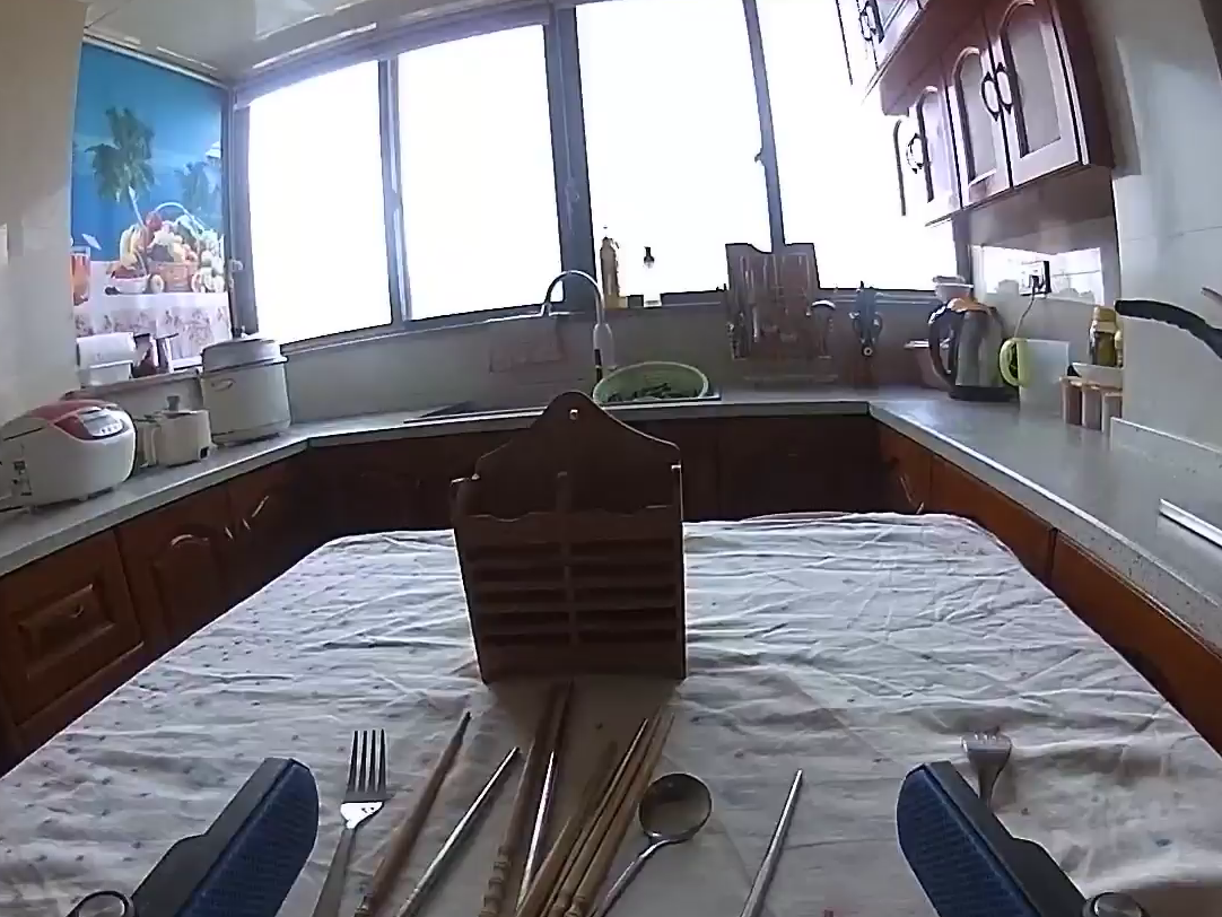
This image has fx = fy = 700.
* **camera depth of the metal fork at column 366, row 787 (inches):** 13.7
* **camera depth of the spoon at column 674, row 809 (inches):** 11.9
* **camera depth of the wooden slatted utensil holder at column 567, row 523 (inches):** 16.6
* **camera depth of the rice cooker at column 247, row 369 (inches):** 66.8
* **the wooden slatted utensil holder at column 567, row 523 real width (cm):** 14.3
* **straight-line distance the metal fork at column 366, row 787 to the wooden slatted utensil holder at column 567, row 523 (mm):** 195
